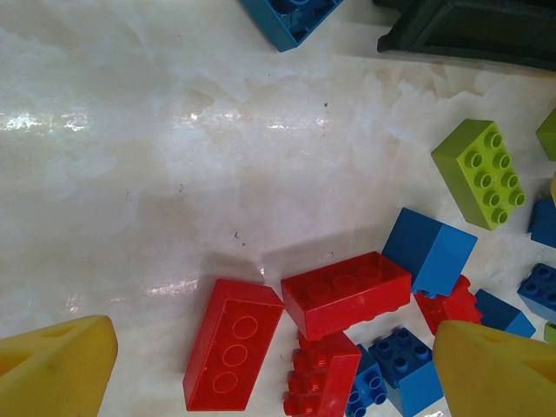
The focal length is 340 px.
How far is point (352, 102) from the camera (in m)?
0.176
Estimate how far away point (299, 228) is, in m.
0.186
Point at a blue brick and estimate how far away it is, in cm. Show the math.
Pixel: (429, 248)
Edge pixels: (412, 282), (440, 223)
Size in pixels = sqrt((440 - 412)^2 + (282 - 223)^2) = 65 px
Real size ≈ 3.5 cm
Depth = focal length * real size / size in pixels = 340 * 3.5 / 65 = 18.3 cm
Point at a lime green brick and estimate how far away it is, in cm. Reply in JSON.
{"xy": [472, 160], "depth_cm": 18.6}
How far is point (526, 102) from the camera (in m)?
0.219
